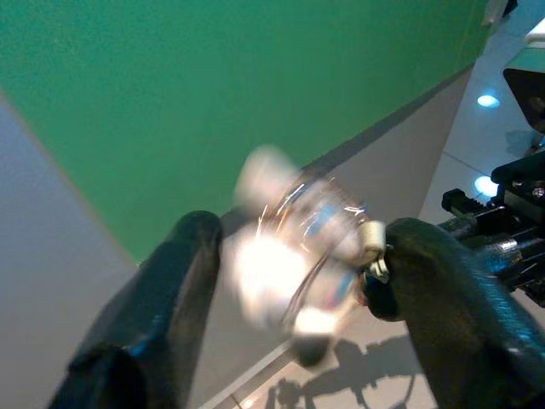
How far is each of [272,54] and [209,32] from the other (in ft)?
0.210

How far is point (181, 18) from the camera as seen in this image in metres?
0.246

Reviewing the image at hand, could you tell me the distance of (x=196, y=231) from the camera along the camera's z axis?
8.6 cm

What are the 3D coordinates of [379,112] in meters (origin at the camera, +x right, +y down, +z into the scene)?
(0.140, -0.125, 0.459)

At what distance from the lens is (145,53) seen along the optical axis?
24.4 centimetres

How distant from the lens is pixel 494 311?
0.063 metres

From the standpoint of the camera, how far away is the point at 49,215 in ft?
0.917

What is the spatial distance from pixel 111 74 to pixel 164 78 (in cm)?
3.8

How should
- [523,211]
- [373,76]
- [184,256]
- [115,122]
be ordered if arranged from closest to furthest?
[184,256], [523,211], [115,122], [373,76]

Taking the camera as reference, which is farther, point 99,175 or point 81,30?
point 99,175

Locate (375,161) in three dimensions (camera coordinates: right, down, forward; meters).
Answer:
(0.164, -0.072, 0.560)

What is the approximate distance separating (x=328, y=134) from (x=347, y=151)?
0.270 feet

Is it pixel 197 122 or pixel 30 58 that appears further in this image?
pixel 197 122

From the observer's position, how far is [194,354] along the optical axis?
7.6 cm

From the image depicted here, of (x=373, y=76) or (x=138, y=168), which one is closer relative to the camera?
(x=138, y=168)

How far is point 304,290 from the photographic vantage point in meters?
0.103

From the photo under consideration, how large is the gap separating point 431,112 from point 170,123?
47.5 cm

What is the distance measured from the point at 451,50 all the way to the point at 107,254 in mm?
518

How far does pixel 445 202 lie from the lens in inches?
6.54

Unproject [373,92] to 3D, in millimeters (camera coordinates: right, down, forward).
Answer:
(123, -141, 427)

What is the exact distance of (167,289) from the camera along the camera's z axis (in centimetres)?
6.5

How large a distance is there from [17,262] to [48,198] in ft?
0.220

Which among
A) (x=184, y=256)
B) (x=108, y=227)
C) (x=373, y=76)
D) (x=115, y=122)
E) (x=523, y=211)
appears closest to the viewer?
(x=184, y=256)
